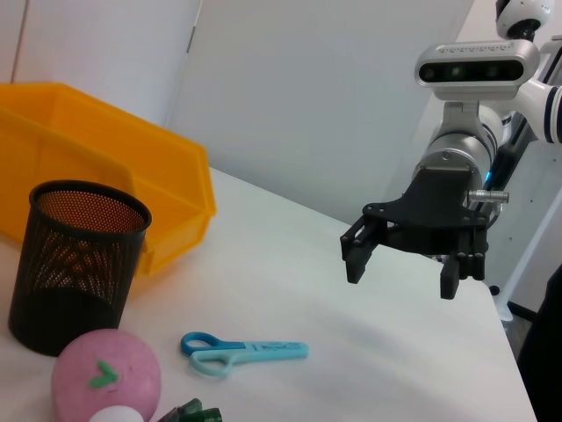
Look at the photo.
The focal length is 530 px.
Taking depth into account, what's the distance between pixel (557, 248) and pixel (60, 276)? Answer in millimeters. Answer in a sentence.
The distance separating pixel (557, 248) and pixel (60, 276) is roughly 2488mm.
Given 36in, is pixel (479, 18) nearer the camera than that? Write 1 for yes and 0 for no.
0
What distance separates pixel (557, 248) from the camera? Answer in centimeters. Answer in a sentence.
The distance between the lens and pixel (557, 248) is 241.1cm.
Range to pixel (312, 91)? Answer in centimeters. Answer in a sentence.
The camera sees pixel (312, 91) at a depth of 85.1cm.
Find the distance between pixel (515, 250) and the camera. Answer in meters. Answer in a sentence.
Pixel (515, 250) sits 2.328m from the camera.
